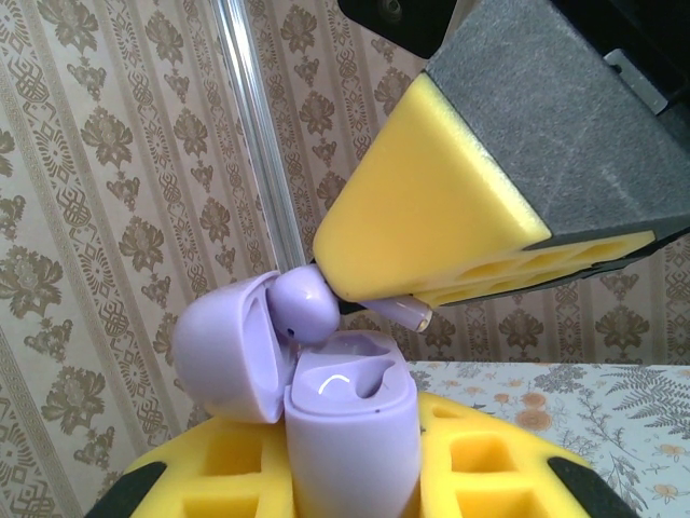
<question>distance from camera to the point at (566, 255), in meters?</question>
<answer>I'd say 0.071 m.</answer>
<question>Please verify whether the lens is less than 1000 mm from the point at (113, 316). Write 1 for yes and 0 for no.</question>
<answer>1</answer>
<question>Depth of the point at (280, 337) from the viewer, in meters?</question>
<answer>Maybe 0.077 m.</answer>
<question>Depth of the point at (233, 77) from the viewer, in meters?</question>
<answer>I'd estimate 0.721 m.</answer>
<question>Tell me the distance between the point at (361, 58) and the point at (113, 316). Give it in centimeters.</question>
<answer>roughly 51.1 cm</answer>
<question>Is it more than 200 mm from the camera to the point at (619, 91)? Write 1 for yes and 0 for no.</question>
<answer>0</answer>
